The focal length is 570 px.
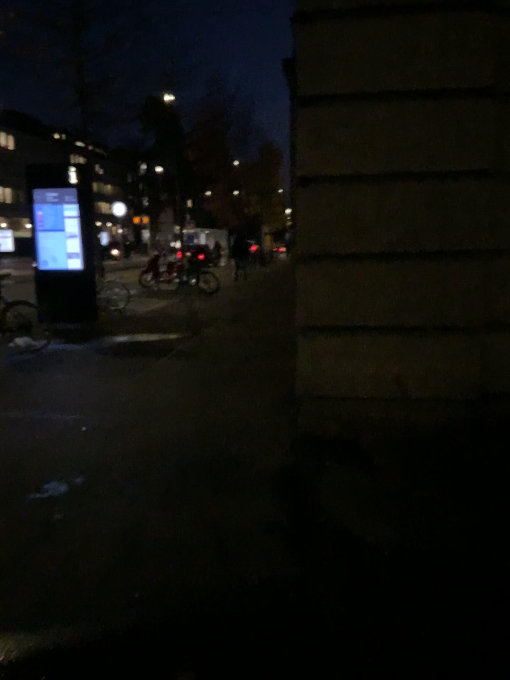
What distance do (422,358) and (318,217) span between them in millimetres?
1199

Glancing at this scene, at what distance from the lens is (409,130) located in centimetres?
367

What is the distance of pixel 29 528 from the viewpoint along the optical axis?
2758 millimetres

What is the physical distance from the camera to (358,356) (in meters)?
3.98

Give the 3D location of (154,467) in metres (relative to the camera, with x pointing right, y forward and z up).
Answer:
(-0.62, 3.54, -0.84)

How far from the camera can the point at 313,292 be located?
3906mm

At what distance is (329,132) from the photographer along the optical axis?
375 cm

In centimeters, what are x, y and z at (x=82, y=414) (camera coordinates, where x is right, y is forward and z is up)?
(-139, 460, -66)

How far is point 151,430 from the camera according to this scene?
13.9 ft

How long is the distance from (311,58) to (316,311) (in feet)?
5.38

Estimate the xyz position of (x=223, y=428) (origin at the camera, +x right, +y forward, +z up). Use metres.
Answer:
(-0.23, 4.33, -0.72)

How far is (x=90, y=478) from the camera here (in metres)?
3.37

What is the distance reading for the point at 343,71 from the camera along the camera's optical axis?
3662mm

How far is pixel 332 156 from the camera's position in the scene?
3.79 meters
